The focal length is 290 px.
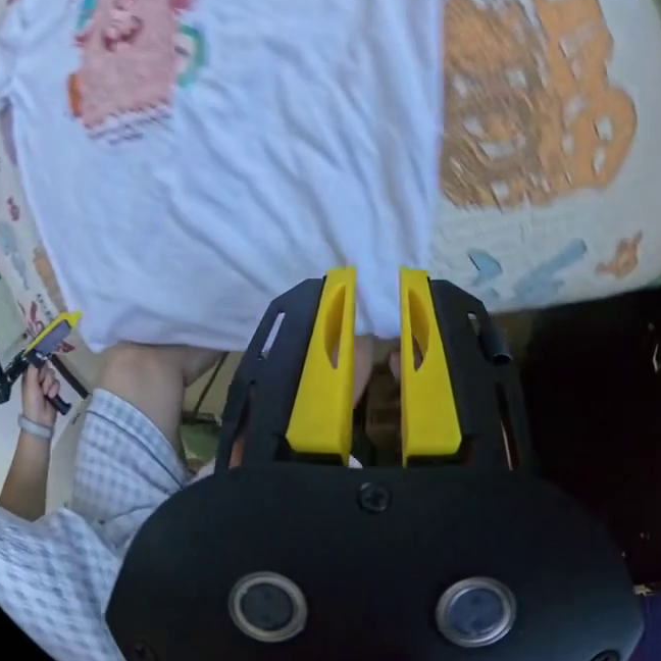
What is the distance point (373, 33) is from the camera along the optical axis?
0.375 ft

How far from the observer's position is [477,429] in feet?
0.200

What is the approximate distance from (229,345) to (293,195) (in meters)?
0.211

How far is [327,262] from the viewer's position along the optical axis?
23.7cm

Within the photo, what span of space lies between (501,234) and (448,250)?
0.148ft

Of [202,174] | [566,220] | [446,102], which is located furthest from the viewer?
[202,174]

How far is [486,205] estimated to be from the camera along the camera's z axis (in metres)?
0.174

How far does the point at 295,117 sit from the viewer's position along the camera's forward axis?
0.163 meters

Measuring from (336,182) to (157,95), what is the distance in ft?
0.568

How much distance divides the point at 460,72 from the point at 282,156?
0.454ft

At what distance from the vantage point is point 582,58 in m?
0.080

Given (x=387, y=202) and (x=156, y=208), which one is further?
(x=156, y=208)

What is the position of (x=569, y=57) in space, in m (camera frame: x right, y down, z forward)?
(0.152, -0.174, 0.084)

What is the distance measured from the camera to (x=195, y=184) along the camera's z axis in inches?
8.31

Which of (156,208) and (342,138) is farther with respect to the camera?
(156,208)

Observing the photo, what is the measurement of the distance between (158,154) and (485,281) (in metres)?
0.307

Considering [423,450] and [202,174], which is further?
[202,174]

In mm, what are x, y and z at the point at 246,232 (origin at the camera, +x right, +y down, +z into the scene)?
(-74, -81, 232)

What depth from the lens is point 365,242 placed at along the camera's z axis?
0.219 metres

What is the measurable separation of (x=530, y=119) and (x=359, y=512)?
0.226 m

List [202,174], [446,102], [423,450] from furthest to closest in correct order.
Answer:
[202,174], [446,102], [423,450]

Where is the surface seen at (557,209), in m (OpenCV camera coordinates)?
(0.173, -0.087, 0.160)

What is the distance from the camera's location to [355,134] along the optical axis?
16.4 centimetres
